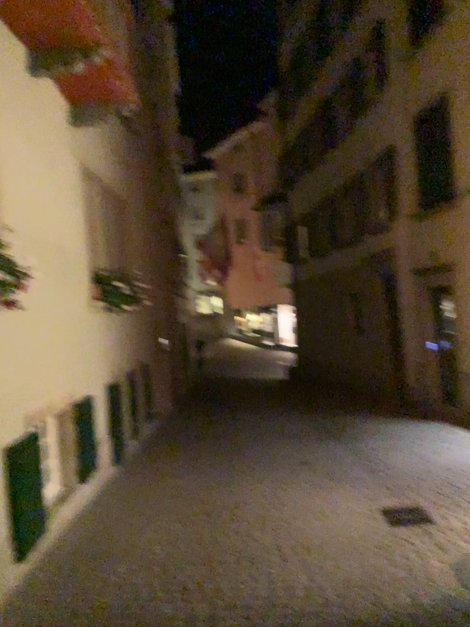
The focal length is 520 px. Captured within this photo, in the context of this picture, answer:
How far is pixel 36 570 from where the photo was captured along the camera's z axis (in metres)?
3.94

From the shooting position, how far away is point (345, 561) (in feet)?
12.8

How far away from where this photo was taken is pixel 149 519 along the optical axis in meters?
5.00

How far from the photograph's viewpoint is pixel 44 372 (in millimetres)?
4309

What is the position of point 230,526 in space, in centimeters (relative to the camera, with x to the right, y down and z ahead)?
(-3, 198, 471)

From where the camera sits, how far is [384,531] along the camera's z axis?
14.6ft

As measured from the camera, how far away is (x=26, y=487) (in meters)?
3.66

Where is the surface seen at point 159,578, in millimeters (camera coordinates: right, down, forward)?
(-533, 1931, 3729)

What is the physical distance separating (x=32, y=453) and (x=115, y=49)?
3.37 m

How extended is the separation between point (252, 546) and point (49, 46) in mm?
4376

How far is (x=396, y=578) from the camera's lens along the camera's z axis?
11.8 ft

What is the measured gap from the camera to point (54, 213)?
4531mm

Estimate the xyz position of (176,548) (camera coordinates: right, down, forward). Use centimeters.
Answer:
(-47, 196, 425)

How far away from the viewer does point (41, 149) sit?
435cm

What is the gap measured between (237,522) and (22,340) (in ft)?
8.37
